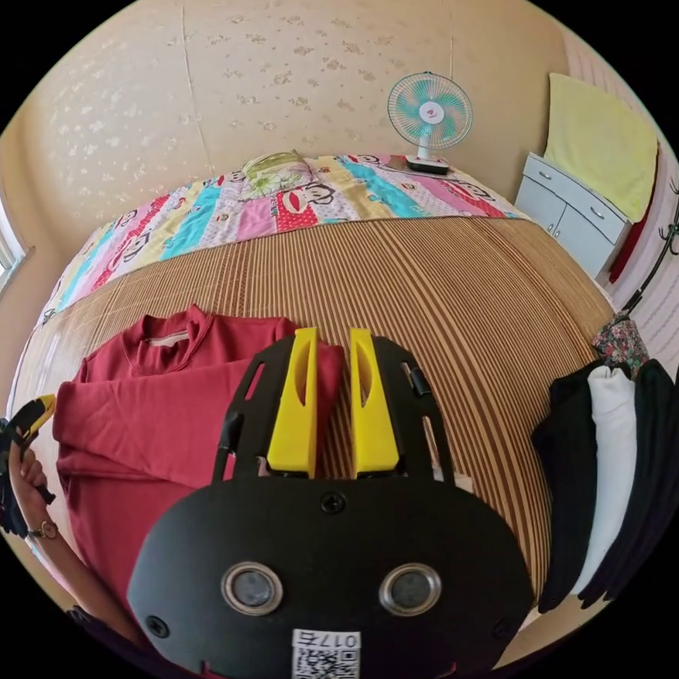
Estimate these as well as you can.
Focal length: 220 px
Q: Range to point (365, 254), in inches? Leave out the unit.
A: 18.1
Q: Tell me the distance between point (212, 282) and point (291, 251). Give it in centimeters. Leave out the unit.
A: 19.7
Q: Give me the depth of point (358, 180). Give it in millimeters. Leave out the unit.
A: 774
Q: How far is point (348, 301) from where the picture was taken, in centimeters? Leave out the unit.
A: 38.2
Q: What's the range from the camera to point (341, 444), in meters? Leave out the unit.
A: 0.248
